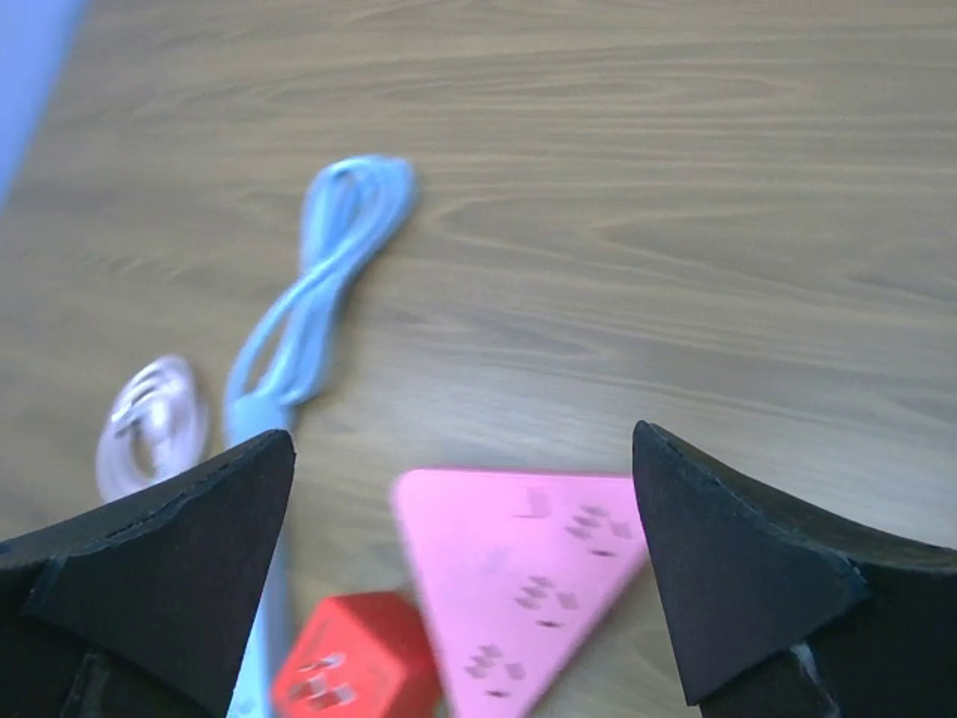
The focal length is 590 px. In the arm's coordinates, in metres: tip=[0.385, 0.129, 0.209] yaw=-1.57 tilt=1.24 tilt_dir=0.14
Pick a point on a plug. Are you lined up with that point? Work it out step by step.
Plug: at (356, 666)
Spot straight below the gripper: (593, 500)
Error right in the picture ≈ -0.112 m
Error up in the picture ≈ -0.073 m
Picture right, in the arm's axes = (cos(yaw), sin(yaw)) = (cos(-1.57), sin(-1.57)) = (0.001, -1.000)
Picture up, in the arm's axes = (-sin(yaw), cos(yaw)) = (1.000, 0.001)
Move = error right · picture right + error up · picture up = -0.112 · (0.001, -1.000) + (-0.073) · (1.000, 0.001) = (-0.073, 0.112) m
Target = tip + move = (0.385, 0.129) + (-0.073, 0.112) = (0.312, 0.241) m
Length of the move = √((-0.073)² + 0.112²) = 0.134 m
Lined up (within 0.02 m)? 0.134 ≥ 0.02, so no
